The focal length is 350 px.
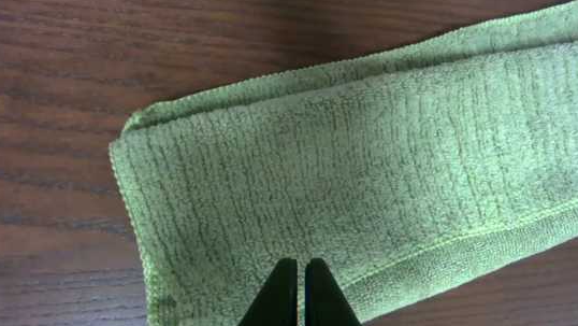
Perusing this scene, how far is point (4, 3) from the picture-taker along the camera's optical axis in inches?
5.73

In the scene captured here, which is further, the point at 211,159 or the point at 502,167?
the point at 502,167

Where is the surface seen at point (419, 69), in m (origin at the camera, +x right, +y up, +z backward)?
(0.066, 0.047, -0.172)

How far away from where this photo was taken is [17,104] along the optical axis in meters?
0.14

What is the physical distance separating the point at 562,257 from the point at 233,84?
191 mm

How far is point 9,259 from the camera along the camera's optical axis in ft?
0.44

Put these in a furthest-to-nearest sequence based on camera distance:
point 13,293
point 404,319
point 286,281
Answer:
1. point 404,319
2. point 13,293
3. point 286,281

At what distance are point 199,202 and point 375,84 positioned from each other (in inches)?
3.82

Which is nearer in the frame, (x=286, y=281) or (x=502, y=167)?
(x=286, y=281)

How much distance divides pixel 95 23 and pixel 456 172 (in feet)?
0.59

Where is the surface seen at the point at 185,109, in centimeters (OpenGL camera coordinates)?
(-4.5, 2.3, -15.2)

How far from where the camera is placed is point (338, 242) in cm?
15.8

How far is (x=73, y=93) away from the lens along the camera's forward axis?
146mm

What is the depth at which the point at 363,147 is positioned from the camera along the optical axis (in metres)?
0.16

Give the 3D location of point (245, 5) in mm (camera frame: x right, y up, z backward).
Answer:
(-21, 75, -165)

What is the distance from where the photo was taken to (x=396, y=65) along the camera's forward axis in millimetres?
174

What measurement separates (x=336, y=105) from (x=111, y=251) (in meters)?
0.11

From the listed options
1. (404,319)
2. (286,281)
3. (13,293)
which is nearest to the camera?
(286,281)

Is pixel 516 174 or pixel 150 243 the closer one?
pixel 150 243

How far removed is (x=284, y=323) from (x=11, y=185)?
0.13 meters

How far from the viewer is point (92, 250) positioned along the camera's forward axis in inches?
5.55

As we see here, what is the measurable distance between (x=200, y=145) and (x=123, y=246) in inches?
2.00

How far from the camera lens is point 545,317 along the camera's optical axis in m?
0.17
